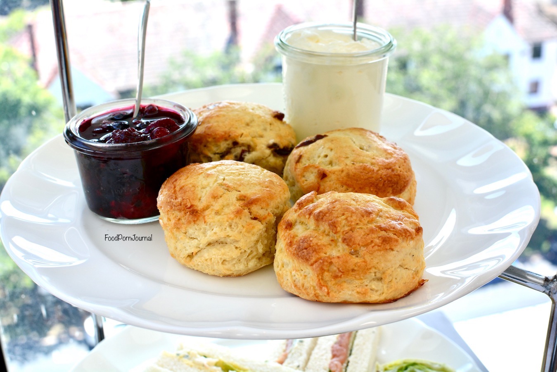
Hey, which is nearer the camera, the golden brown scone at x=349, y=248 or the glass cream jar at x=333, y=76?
golden brown scone
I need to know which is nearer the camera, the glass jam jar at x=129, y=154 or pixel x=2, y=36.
glass jam jar at x=129, y=154
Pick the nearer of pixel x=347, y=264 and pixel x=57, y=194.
pixel x=347, y=264
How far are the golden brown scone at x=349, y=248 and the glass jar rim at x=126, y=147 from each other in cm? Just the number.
13
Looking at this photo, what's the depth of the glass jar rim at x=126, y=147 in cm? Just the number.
41
